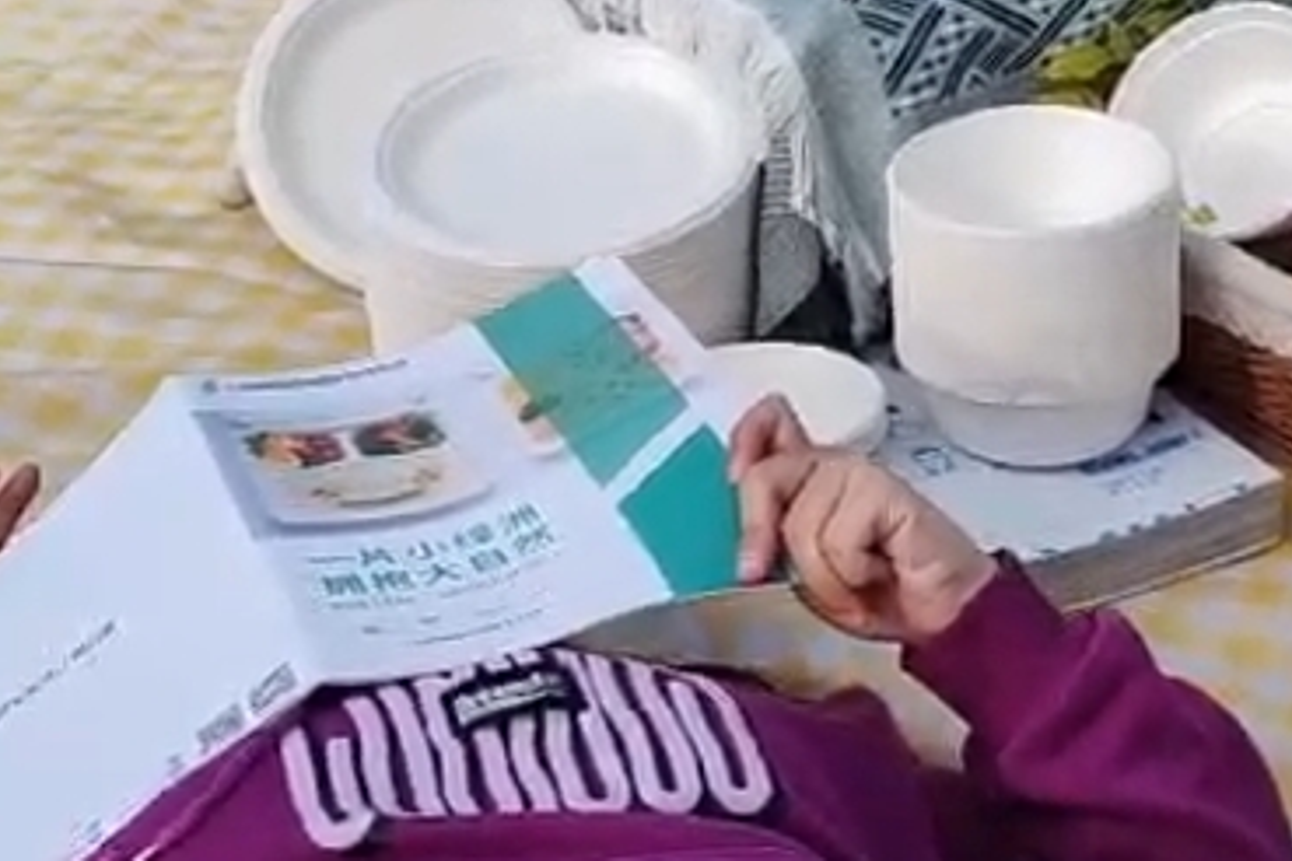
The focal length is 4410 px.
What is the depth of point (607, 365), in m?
2.140
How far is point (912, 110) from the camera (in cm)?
258.5
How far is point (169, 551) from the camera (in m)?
1.960
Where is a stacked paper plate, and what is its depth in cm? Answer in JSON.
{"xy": [565, 187], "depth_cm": 261.2}
